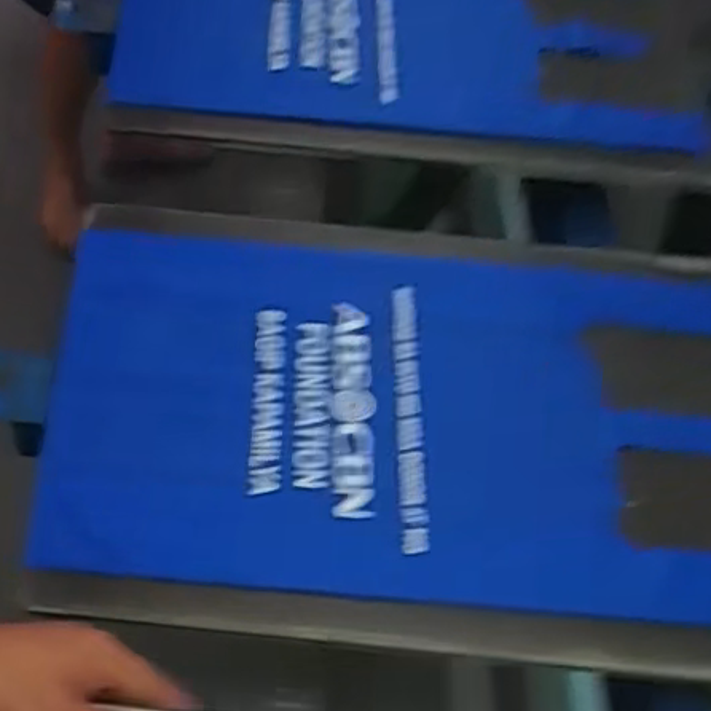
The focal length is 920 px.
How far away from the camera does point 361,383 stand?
2.475 feet

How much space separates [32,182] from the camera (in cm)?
190.2

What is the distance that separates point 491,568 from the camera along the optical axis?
2.177ft

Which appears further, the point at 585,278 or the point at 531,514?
the point at 585,278

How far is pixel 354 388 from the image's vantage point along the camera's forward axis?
750mm

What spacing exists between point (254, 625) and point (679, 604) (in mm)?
296

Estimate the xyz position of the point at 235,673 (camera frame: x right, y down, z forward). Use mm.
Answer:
(-79, 216, 599)

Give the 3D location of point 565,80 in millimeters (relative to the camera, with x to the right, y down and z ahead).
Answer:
(205, -275, 1101)

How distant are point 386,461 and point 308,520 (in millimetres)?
81

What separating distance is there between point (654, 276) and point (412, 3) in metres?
0.45

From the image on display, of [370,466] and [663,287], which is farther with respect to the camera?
[663,287]

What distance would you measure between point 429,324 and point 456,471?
0.471 ft

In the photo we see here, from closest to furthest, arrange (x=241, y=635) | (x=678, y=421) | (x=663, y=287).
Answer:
(x=241, y=635), (x=678, y=421), (x=663, y=287)

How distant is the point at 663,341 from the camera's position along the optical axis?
2.695 feet

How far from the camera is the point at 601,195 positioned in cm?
99.6

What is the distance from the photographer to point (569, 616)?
655mm

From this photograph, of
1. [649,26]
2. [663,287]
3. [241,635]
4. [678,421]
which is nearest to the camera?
[241,635]

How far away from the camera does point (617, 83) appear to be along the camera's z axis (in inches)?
44.68

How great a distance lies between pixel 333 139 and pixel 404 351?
240 millimetres

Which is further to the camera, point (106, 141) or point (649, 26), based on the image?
point (106, 141)

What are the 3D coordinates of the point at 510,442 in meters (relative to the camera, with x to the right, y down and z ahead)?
(0.115, 0.071, 0.744)

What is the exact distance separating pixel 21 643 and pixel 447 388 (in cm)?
43.3

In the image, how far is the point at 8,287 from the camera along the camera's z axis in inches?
77.71
